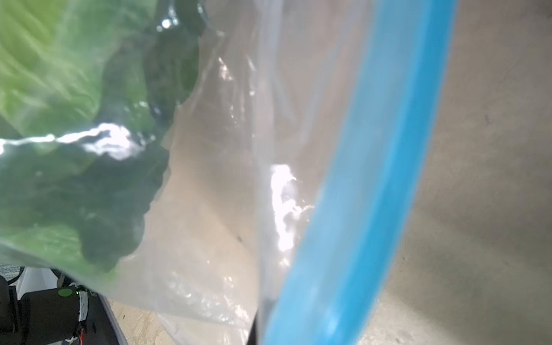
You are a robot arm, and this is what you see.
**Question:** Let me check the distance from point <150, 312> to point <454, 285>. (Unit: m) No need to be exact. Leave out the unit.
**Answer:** 0.28

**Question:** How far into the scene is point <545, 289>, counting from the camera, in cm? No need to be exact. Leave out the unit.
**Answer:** 11

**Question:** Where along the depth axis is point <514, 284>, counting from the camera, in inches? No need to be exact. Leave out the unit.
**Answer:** 4

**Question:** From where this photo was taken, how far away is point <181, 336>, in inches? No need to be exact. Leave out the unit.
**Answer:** 9

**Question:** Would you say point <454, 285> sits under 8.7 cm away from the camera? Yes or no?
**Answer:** no

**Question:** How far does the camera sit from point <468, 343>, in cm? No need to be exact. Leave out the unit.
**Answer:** 12

